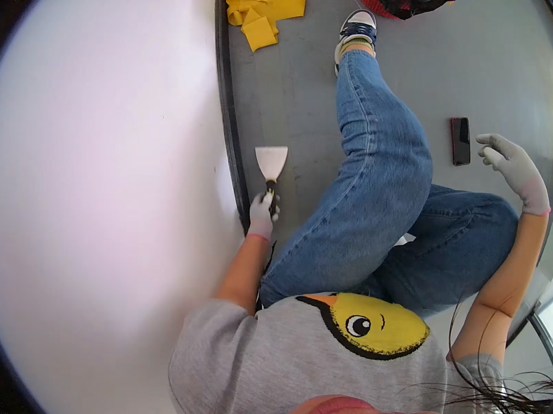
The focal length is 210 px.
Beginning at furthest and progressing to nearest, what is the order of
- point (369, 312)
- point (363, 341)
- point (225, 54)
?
point (225, 54)
point (369, 312)
point (363, 341)

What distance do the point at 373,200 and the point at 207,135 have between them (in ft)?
1.281

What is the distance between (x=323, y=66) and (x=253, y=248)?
527mm

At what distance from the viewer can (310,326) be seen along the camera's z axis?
0.217 meters

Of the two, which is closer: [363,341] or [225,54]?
[363,341]

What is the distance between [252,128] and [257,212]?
0.248 m

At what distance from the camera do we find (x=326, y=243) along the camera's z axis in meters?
0.294

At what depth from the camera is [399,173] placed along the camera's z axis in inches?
8.51

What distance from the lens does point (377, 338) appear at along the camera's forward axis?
0.631ft

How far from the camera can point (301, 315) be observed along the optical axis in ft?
0.766

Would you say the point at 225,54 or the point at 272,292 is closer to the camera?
the point at 272,292

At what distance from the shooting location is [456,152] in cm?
47.3

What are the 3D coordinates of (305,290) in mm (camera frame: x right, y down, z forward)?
(47, 144, 341)

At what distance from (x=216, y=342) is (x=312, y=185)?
0.513 meters

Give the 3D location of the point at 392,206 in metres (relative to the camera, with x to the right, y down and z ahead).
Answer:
(0.139, 0.000, 0.229)

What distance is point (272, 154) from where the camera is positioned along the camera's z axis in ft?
1.978

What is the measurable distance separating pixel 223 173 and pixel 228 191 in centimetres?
5.6

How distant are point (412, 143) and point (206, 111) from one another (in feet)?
1.425

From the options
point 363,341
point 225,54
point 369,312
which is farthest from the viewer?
point 225,54

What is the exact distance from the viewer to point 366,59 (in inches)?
12.40

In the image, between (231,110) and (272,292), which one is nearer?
(272,292)

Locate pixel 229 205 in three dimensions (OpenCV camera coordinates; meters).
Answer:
(-0.130, -0.004, 0.574)

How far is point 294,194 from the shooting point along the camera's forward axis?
2.127ft
